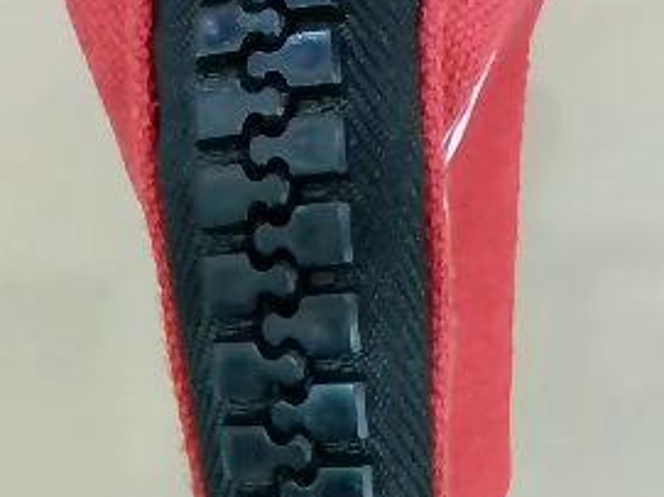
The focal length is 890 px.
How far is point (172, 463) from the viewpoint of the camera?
396 millimetres

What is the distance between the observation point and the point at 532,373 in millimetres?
378

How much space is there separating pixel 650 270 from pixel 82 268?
24.7 centimetres

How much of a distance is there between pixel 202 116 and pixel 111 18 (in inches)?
0.75

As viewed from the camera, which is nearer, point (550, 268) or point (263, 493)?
point (263, 493)

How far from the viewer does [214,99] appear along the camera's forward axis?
2.71 inches

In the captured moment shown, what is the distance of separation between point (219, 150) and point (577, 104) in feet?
1.019

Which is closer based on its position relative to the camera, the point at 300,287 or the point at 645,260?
the point at 300,287

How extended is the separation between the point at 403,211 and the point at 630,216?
317 millimetres

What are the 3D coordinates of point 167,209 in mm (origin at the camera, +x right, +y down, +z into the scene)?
(-13, -3, 72)

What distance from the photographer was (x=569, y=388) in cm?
37.9

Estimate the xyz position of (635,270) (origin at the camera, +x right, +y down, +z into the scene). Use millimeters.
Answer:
(130, 8, 368)

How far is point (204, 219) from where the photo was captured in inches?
2.73

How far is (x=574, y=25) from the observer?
35.1cm

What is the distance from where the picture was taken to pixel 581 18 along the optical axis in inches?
13.76

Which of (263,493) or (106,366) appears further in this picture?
(106,366)

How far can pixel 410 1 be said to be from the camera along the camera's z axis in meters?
0.073

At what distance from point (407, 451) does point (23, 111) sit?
0.339 m

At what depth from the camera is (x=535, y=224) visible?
367mm

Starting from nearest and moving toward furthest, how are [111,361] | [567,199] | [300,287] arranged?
1. [300,287]
2. [567,199]
3. [111,361]

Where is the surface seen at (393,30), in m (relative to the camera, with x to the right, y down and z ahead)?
(0.005, -0.018, 0.071)

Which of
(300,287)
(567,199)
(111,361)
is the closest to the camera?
(300,287)

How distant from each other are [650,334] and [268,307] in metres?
0.337
